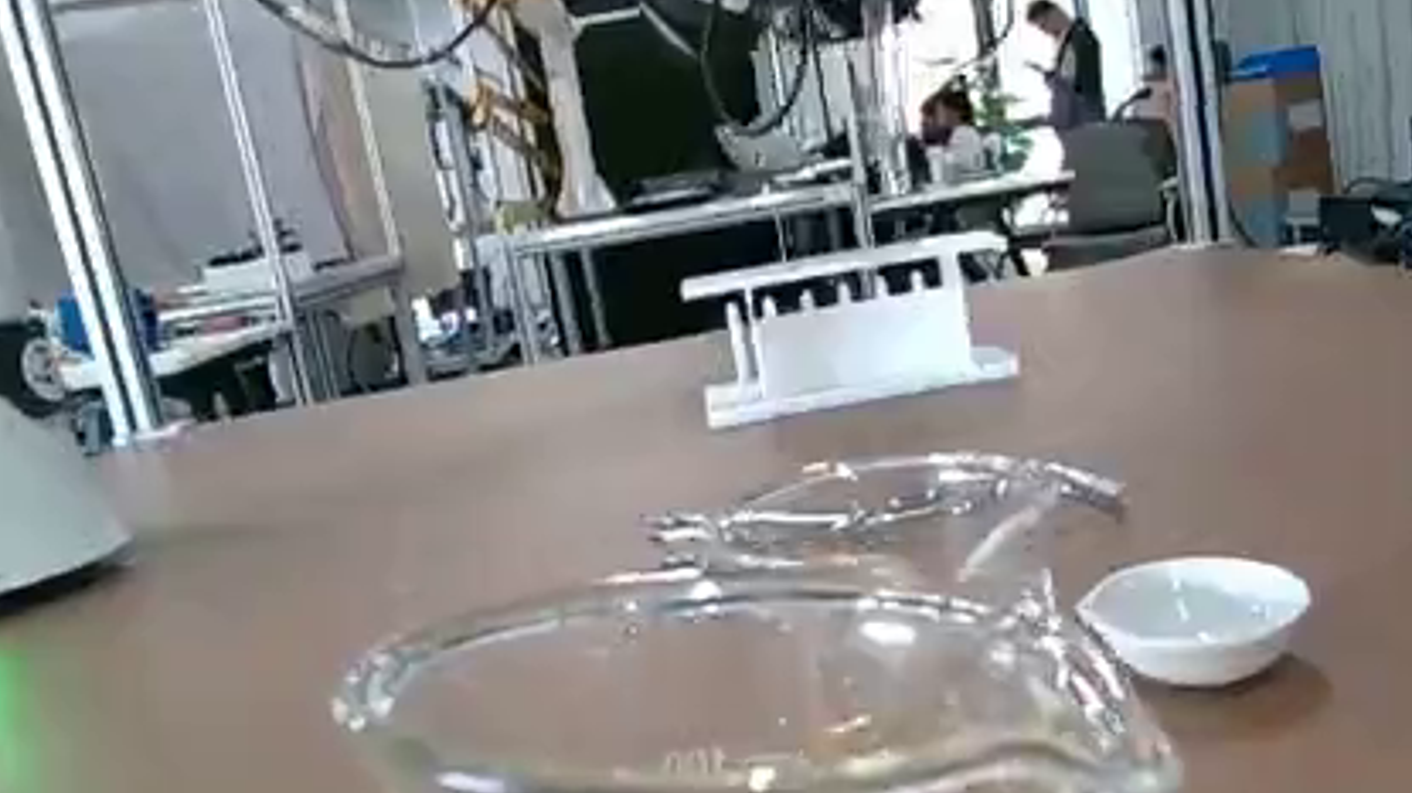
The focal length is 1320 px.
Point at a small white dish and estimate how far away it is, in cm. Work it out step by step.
Location: (1192, 621)
Edges: (1090, 622), (1298, 622)
Apparent span = 1298 - 1090 = 208 px
Real span ≈ 6.1 cm
Depth = focal length * real span / apparent span = 1320 * 6.1 / 208 = 38.7 cm
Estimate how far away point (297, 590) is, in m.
0.66
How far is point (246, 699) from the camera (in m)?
0.52
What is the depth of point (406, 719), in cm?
12.6
